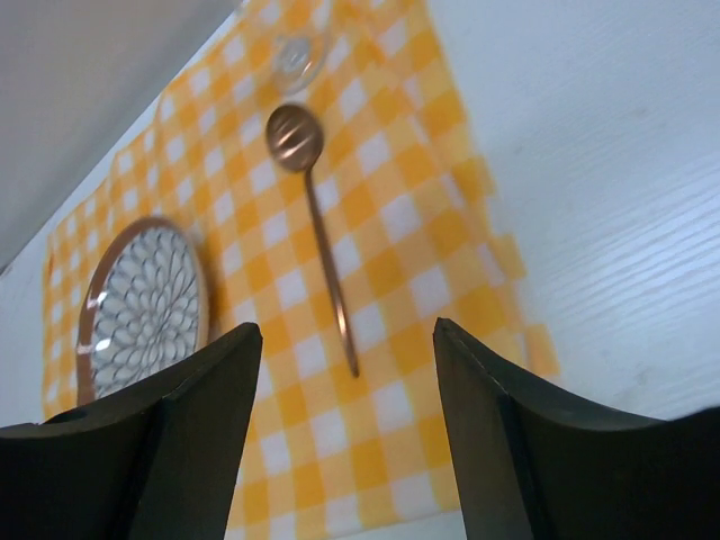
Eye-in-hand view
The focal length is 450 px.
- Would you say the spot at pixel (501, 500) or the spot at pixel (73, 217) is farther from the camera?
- the spot at pixel (73, 217)
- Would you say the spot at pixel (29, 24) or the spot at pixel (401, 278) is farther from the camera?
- the spot at pixel (29, 24)
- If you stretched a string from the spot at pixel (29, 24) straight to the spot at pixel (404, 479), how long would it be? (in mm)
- 556 millimeters
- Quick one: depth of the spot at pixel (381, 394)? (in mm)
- 270 millimeters
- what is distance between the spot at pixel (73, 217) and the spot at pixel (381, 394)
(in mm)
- 537 millimeters
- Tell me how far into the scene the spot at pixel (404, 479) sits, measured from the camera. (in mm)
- 249 millimeters
